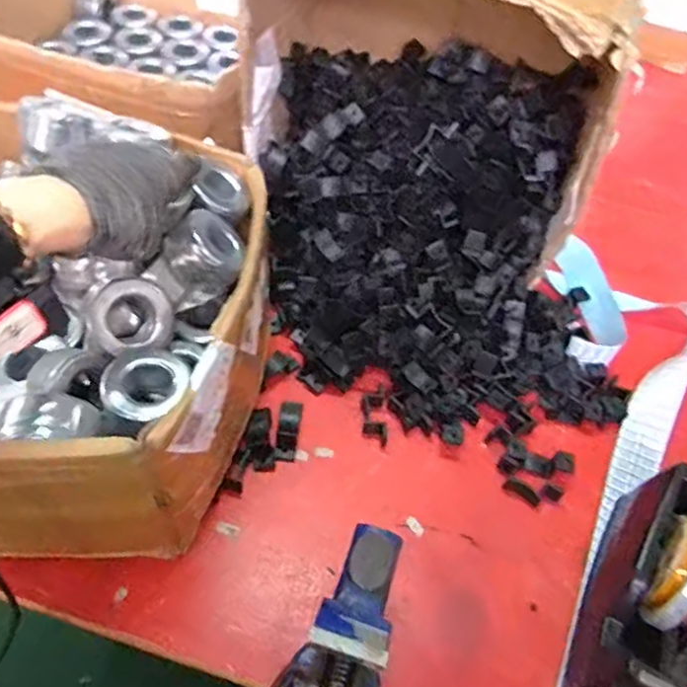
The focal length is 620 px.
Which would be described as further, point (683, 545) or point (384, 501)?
point (384, 501)

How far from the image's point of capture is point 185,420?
39.5 cm

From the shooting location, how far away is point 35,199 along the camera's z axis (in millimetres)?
340

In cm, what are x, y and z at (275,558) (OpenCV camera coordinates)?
(-5.8, 18.3, 51.0)

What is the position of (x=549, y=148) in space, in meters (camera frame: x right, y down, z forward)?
(0.207, -0.194, 0.639)

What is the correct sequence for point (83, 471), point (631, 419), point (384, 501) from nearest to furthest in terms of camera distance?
point (83, 471), point (384, 501), point (631, 419)

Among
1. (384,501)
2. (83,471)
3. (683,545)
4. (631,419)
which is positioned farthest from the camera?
(631,419)

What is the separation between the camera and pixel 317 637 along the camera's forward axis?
0.38m

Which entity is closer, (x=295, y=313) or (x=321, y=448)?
(x=321, y=448)

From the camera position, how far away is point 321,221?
2.161 feet

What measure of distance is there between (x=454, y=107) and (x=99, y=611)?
601 mm

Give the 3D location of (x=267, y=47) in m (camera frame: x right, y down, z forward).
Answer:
(-0.074, -0.286, 0.626)

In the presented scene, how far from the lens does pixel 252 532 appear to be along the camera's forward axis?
52.3 centimetres

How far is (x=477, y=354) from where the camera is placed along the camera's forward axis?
61.4cm

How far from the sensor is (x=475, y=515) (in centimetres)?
55.2

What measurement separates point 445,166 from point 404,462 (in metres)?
0.31

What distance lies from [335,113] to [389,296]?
0.21m

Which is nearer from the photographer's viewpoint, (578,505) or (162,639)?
(162,639)

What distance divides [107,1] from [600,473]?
0.87 metres

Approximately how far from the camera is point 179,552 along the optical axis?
0.49 meters

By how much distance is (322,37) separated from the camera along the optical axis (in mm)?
742

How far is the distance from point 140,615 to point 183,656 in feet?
0.16
